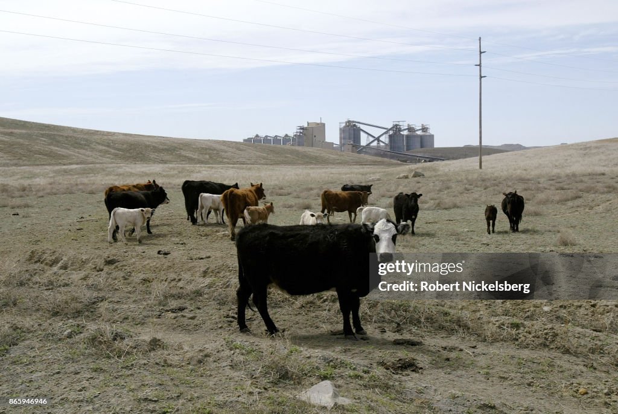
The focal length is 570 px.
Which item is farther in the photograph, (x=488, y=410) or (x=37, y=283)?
(x=37, y=283)

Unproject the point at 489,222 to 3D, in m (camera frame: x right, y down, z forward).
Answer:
(5.40, 0.45, 16.98)

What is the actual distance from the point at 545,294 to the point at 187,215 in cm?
1499

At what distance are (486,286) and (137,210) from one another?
9984 mm

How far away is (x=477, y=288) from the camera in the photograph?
35.0 ft

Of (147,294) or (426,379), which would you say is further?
(147,294)

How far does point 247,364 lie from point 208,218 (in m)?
16.0

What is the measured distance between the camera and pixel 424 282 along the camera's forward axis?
11047 mm

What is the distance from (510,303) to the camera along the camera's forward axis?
9.70 metres

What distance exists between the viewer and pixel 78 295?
378 inches

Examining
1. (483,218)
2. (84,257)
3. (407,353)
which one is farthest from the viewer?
(483,218)

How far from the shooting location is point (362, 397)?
18.6 feet

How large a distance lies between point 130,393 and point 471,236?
1262 centimetres

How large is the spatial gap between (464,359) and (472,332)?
4.48 feet

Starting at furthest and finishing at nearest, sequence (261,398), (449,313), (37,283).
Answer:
(37,283)
(449,313)
(261,398)

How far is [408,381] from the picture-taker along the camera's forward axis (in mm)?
6402

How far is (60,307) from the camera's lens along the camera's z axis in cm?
912

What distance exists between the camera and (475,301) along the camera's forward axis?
983 centimetres

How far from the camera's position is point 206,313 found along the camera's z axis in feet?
30.0

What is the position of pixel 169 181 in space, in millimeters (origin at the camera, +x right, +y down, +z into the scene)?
(-11956, -2178, 48719)

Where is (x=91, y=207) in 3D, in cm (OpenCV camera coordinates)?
(-1028, 3, 2678)

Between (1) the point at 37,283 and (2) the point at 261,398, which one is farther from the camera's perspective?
(1) the point at 37,283

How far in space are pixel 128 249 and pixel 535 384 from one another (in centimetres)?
1087
